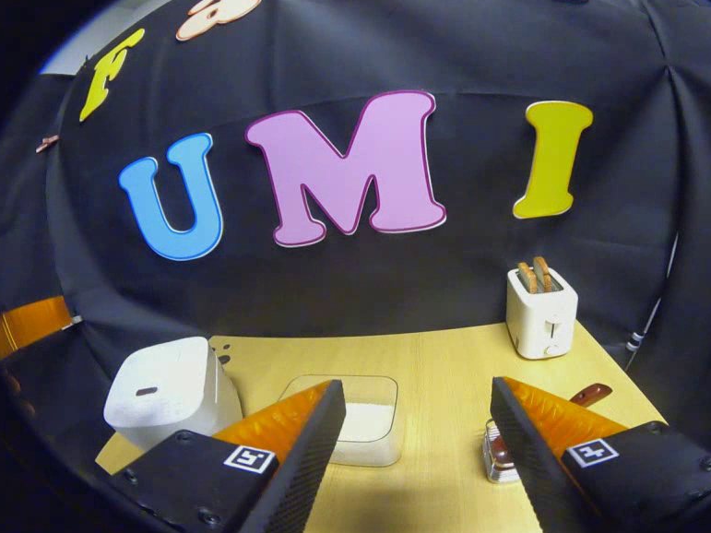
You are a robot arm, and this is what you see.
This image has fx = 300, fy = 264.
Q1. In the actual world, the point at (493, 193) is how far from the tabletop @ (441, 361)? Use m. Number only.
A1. 0.431

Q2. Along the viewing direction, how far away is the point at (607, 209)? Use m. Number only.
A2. 0.491

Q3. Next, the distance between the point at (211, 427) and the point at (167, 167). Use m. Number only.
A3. 0.575

